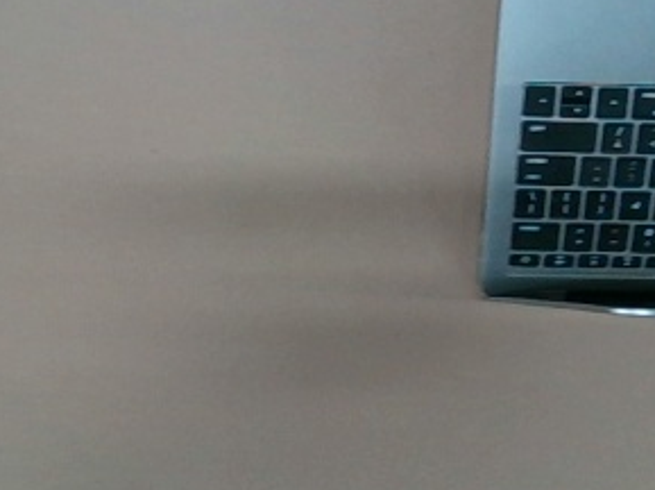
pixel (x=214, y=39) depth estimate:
445 mm
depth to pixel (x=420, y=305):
497 mm
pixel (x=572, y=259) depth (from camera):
488 mm
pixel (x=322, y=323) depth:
497 mm
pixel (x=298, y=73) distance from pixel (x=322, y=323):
140 mm
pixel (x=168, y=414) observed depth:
510 mm
